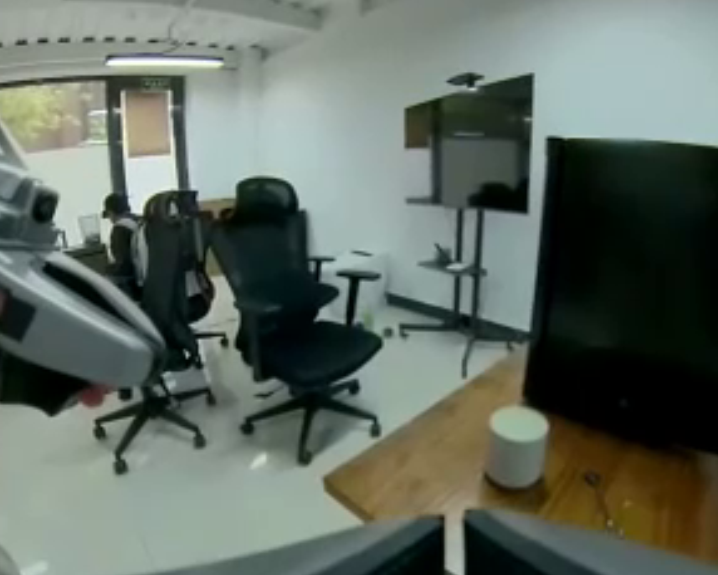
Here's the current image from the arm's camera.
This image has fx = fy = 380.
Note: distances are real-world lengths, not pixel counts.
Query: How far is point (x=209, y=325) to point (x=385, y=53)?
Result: 2.7 m
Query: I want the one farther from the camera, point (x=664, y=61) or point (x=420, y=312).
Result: point (x=420, y=312)
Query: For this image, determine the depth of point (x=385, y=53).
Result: 3.1 m
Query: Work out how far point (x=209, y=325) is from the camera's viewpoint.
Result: 3.2 m
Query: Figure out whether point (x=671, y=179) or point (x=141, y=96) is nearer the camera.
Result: point (x=671, y=179)
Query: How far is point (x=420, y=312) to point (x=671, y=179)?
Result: 2.9 m
